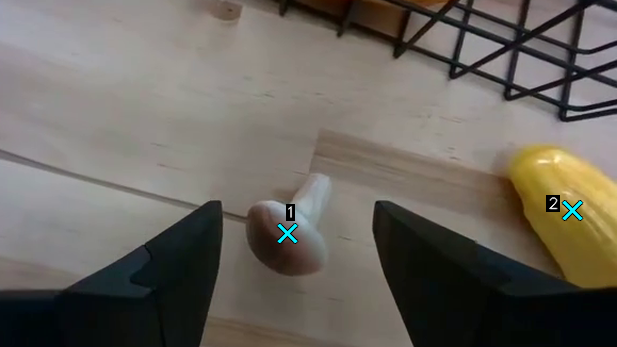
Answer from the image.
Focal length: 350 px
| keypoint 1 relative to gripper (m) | left 0.006, then down 0.002, then back 0.004 |
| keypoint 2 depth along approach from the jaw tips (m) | 0.008 |
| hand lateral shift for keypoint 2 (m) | right 0.092 |
